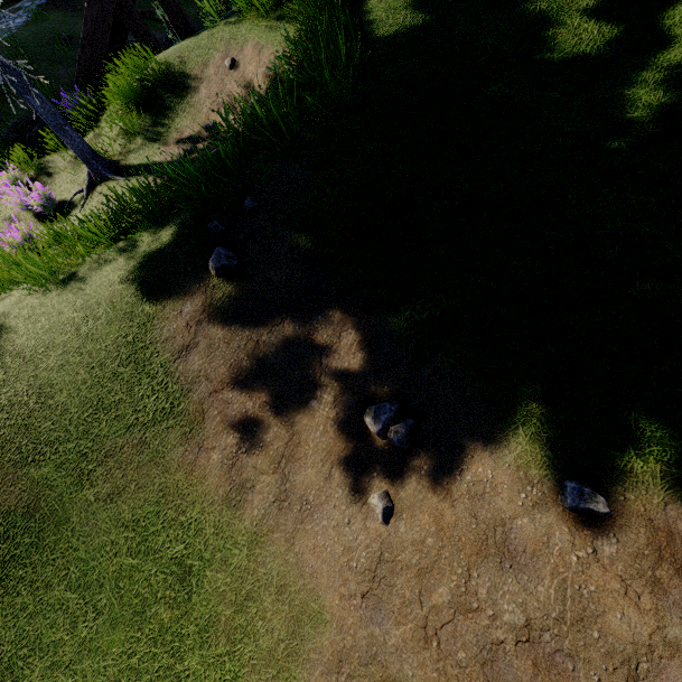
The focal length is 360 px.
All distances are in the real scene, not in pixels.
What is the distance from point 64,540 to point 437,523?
11.4 ft

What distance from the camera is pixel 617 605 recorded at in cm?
173

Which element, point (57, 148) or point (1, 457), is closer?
point (1, 457)

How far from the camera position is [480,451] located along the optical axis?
94.2 inches

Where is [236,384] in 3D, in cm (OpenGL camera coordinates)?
(-101, -43, -348)

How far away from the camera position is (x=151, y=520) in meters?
3.23

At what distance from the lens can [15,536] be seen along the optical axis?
3.47 metres

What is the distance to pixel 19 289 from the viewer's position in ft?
16.6

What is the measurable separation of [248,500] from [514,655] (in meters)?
2.09

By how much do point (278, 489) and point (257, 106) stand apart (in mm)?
4111

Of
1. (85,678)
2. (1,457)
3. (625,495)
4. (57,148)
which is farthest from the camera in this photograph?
(57,148)

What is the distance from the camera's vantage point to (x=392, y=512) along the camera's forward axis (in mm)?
2457

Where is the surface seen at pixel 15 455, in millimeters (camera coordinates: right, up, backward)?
(-3356, -1183, -3732)

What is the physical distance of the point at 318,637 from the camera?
2.34 metres

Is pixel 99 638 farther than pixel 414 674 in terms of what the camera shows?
Yes

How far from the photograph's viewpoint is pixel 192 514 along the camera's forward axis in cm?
314

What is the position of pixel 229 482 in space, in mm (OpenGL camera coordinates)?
(-983, -1246, -3148)

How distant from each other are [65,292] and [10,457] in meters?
1.97

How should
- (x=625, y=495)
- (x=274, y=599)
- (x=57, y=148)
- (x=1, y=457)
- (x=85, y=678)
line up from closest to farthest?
(x=625, y=495) → (x=274, y=599) → (x=85, y=678) → (x=1, y=457) → (x=57, y=148)

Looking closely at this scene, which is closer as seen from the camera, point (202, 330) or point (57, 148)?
point (202, 330)

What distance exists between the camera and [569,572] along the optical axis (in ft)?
6.12

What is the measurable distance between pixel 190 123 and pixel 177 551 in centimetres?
681

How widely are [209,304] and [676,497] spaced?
154 inches
